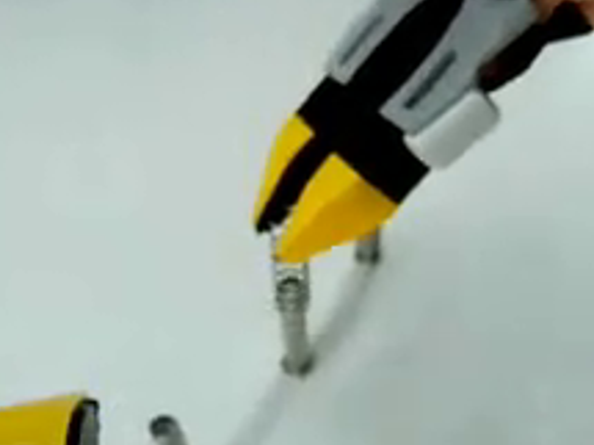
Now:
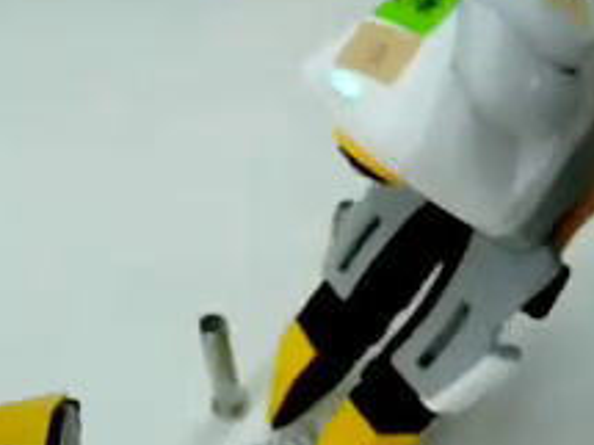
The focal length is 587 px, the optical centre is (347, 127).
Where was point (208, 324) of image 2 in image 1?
[159, 427]
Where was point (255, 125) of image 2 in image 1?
[224, 178]
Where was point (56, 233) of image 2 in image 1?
[23, 304]
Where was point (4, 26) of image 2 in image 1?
out of view
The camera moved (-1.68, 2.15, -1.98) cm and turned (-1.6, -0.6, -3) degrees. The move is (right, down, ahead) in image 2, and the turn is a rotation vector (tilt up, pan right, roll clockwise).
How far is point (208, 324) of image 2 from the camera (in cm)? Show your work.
Match in image 1: (159, 427)
Lens distortion: too large to triangulate
Depth ~ 20.6 cm
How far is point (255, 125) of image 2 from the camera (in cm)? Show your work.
Match in image 1: (224, 178)
Lens distortion: small
Corrected for the turn = (224, 178) rotated by (1.6, 0.6, 3) degrees = (229, 155)
Parallax in y = 155 - 125 = 30 px
Pixels from centre = 155 - 127 = 28 px
Depth = (focal length * move down - pixels from centre * move ahead) / parallax = (587 * 2.15 - 28 * (-1.98)) / 30 = (1262.05 - (-55.44)) / 30 = 1317.49 / 30 = 43.9 cm
